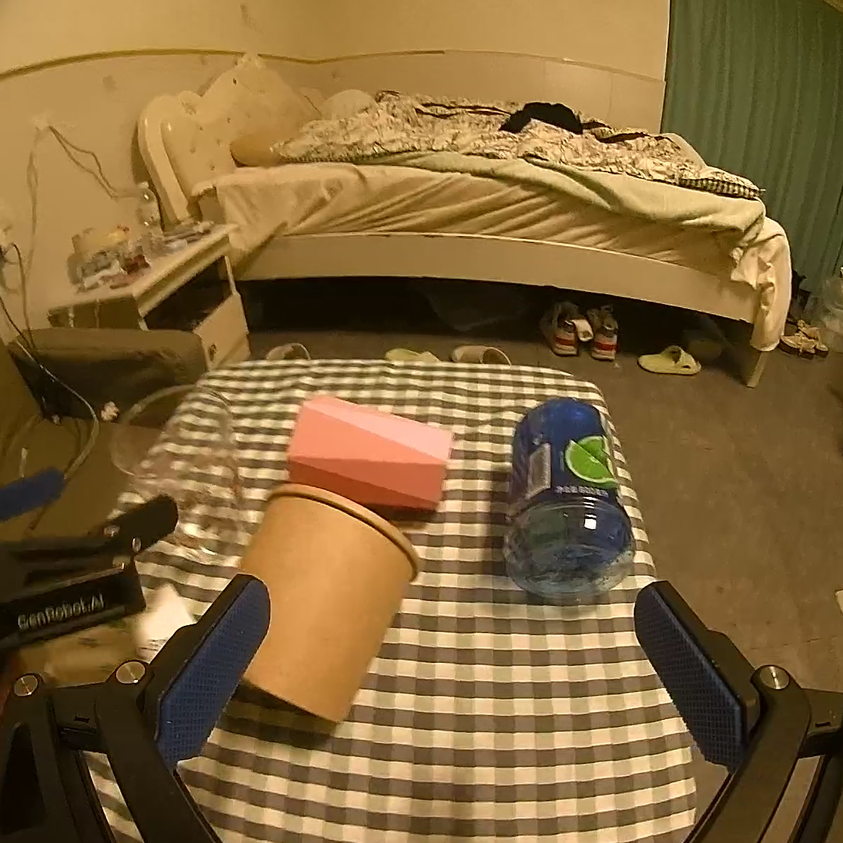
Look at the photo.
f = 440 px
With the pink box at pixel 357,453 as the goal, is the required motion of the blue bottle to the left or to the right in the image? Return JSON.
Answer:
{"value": "left"}
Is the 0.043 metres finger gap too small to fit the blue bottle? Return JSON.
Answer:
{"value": true}
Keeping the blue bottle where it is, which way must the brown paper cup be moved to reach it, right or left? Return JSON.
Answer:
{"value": "right"}
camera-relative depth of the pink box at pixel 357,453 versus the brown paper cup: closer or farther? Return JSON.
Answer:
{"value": "farther"}
